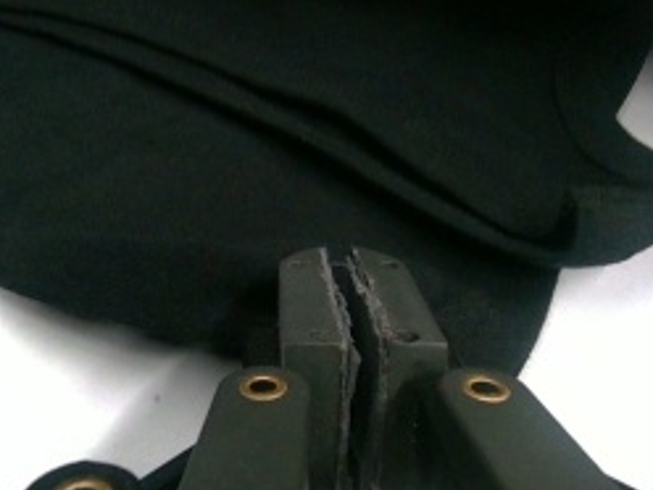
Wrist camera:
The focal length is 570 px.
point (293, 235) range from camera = 14 cm
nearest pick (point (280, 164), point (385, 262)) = point (385, 262)
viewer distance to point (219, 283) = 11 cm
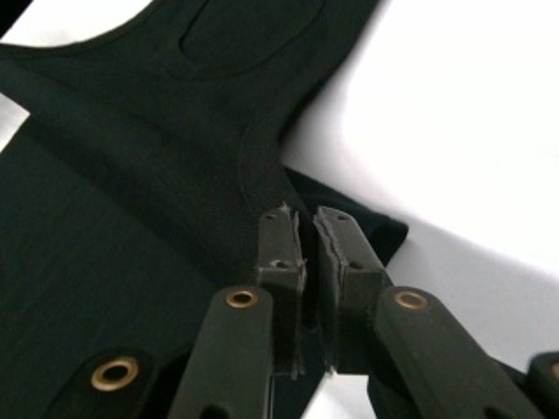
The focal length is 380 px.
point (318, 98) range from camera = 20 cm
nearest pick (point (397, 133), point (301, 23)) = point (397, 133)
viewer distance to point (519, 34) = 17 cm
